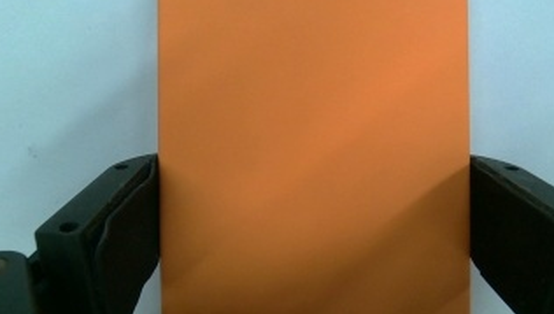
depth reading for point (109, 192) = 7 cm.
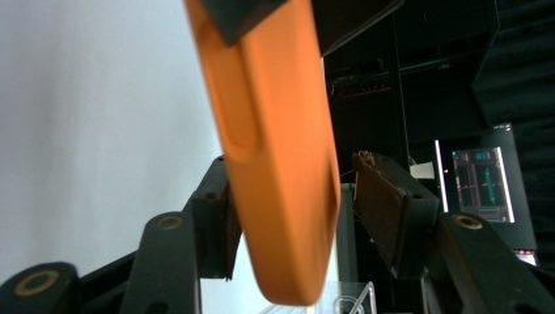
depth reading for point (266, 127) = 4 cm.
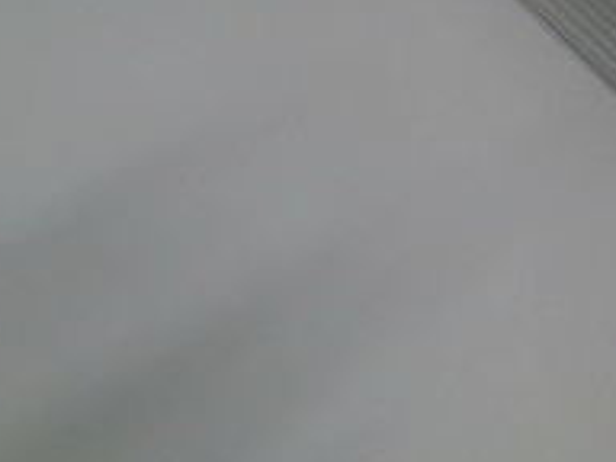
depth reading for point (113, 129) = 25 cm.
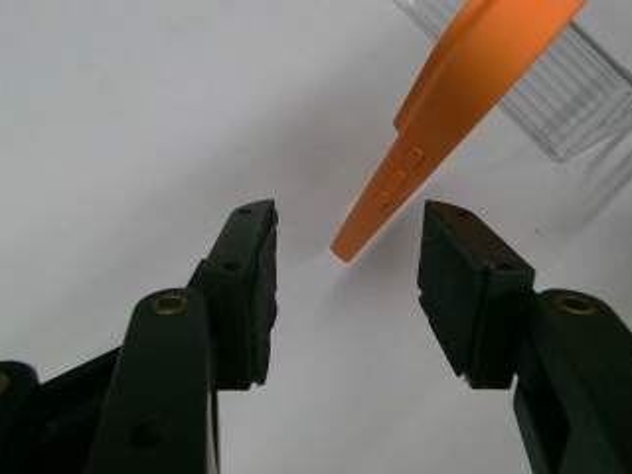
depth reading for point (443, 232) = 9 cm.
